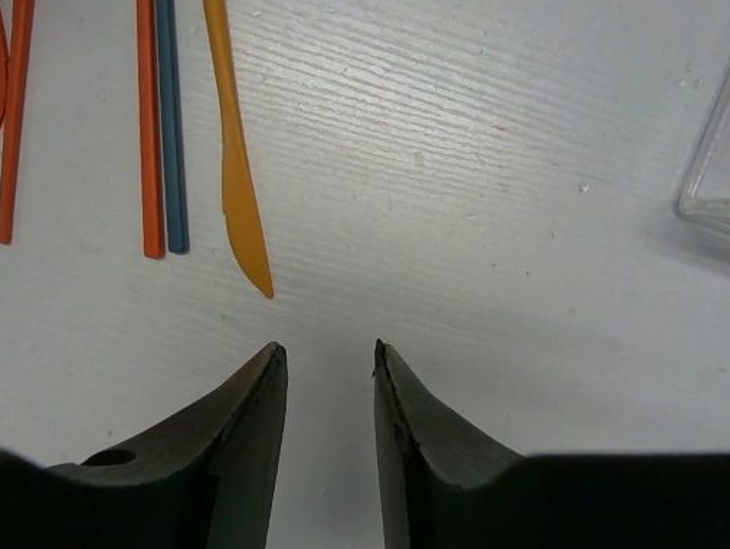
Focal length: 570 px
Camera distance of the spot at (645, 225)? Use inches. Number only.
8.8
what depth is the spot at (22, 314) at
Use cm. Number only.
23.0
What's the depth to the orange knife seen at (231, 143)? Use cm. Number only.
22.1
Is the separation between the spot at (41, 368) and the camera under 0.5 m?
Yes
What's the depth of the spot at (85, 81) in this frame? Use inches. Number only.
8.6
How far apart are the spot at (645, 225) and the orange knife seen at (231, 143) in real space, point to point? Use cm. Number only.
16.6
